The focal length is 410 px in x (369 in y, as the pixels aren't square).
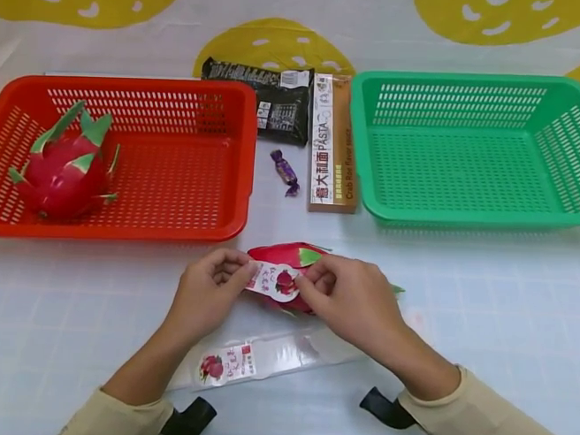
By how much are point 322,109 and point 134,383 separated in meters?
0.487

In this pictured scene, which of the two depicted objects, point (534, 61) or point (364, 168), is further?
point (534, 61)

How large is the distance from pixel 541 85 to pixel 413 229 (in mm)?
311

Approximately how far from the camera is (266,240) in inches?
22.94

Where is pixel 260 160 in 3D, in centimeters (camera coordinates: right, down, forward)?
(-4.6, -10.1, 63.8)

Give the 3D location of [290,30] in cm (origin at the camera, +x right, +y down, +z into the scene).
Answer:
(0.1, -32.9, 62.1)

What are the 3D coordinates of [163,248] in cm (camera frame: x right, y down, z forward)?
(-16.8, 4.5, 55.1)

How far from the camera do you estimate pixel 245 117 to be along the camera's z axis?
536mm

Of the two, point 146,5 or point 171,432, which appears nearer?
point 171,432

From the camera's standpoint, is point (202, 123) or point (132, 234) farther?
point (202, 123)

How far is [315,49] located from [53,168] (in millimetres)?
439

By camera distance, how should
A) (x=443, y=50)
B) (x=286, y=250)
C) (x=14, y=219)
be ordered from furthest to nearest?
1. (x=443, y=50)
2. (x=14, y=219)
3. (x=286, y=250)

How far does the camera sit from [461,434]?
0.357m

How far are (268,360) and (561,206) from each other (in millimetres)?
481

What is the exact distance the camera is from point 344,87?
662 millimetres

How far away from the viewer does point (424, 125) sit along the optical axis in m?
0.671

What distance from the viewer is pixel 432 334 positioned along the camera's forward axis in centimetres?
52.6

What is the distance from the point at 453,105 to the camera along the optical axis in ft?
2.072

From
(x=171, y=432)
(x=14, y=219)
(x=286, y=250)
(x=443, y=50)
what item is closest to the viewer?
(x=171, y=432)

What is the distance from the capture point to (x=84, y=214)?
56.9 cm

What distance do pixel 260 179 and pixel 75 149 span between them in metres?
0.258

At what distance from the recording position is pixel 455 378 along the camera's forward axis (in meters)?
0.363

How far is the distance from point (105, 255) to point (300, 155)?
12.60 inches
